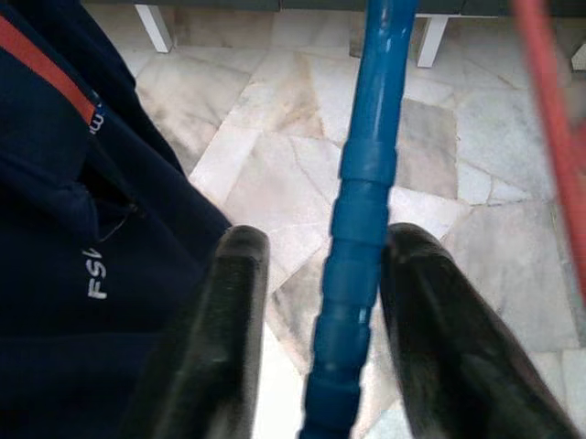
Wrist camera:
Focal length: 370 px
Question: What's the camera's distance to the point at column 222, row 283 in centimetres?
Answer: 7.9 centimeters.

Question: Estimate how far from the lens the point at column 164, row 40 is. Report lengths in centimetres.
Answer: 101.8 centimeters.

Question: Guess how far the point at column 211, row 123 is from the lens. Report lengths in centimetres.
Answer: 96.8 centimeters.

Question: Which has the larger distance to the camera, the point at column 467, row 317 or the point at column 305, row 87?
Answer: The point at column 305, row 87.

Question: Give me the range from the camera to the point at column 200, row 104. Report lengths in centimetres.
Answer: 99.4 centimeters.

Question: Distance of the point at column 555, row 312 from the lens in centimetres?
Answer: 74.9 centimeters.

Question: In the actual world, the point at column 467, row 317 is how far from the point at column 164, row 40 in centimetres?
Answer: 115.0 centimeters.

